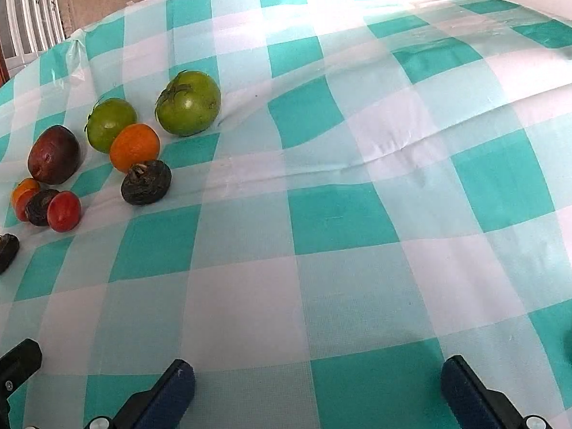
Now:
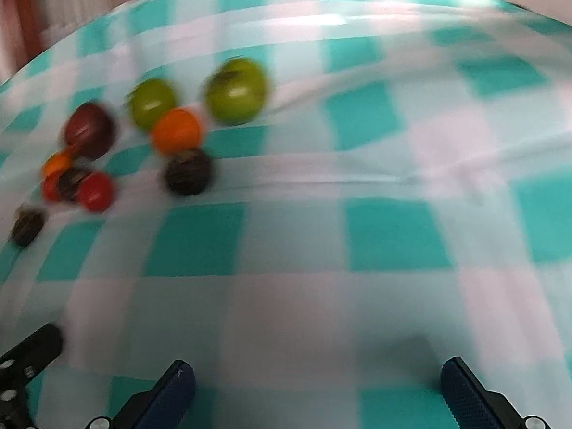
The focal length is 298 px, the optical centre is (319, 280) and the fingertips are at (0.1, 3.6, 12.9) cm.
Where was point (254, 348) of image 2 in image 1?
[214, 334]
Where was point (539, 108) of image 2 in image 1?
[475, 82]
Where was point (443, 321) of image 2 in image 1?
[394, 292]
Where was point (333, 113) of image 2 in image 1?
[279, 113]
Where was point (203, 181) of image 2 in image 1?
[160, 189]
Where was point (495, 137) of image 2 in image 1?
[433, 115]
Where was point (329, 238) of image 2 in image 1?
[278, 227]
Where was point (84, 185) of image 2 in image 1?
[53, 206]
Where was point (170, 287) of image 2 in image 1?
[135, 288]
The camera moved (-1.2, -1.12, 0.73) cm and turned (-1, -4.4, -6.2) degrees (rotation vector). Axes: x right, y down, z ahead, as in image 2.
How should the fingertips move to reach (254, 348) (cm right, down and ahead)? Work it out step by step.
In image 1: (214, 334)
Lens distortion: small
With the camera's turn undone = (214, 334) rotated by (1, 4.4, 6.2) degrees = (235, 317)
Disparity in y = 317 - 348 = -31 px
Pixels from centre = 317 - 280 = 37 px
Depth = (focal length * move down - pixels from centre * move ahead) / disparity = (298 * (-1.12) - 37 * 0.73) / (-31) = (-333.76 - 27.01) / (-31) = -360.77 / (-31) = 11.6 cm
Right of the camera = (x - centre x) * depth / focal length = (254 - 319) * 11.6 / 298 = -2.5 cm
Down from the camera = (y - centre y) * depth / focal length = (348 - 280) * 11.6 / 298 = 2.6 cm
From the fingertips = (right, down, depth) - fingertips = (-2.5, 2.6, 11.6) - (0.1, 3.6, 12.9) = (-2.6, -1.0, -1.3) cm
Between the fingers? maybe
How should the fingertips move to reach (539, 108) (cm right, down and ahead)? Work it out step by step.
In image 1: (475, 82)
Lens distortion: too large to triangulate
Depth by eye ~ 12.2 cm
Right of the camera ~ 13.6 cm
Down from the camera ~ -10.6 cm
From the fingertips = (right, down, depth) - fingertips = (13.6, -10.6, 12.2) - (0.1, 3.6, 12.9) = (13.5, -14.2, -0.7) cm
Between the fingers? no
